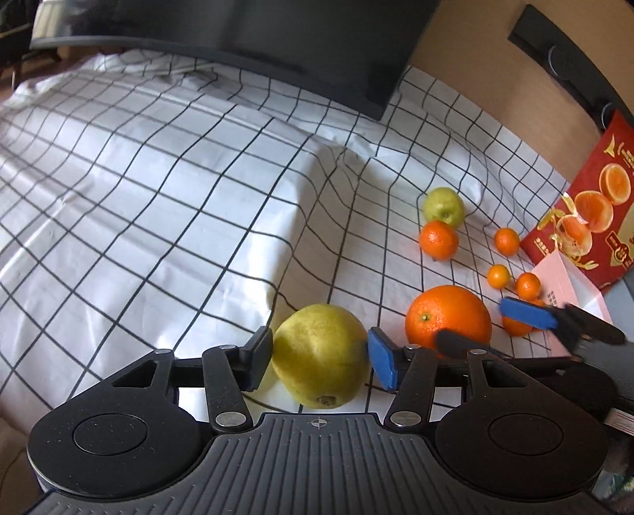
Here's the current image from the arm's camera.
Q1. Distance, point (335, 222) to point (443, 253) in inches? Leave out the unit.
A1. 4.9

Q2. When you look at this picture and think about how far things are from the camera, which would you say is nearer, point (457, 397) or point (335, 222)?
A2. point (457, 397)

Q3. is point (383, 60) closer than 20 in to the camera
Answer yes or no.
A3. yes

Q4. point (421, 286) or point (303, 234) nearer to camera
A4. point (303, 234)

